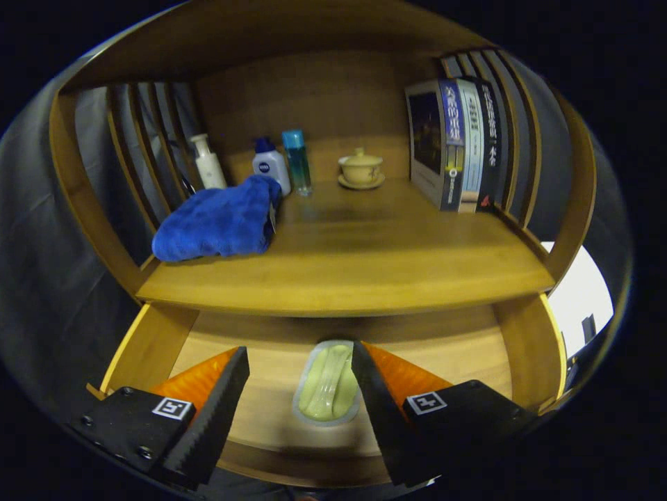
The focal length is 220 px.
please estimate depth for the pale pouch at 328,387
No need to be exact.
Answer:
approximately 20 centimeters
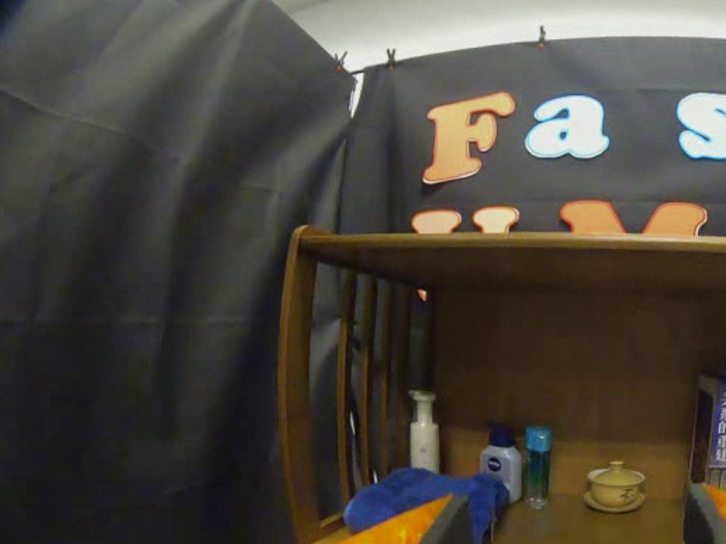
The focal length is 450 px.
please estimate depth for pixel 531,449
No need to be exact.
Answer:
approximately 58 centimeters
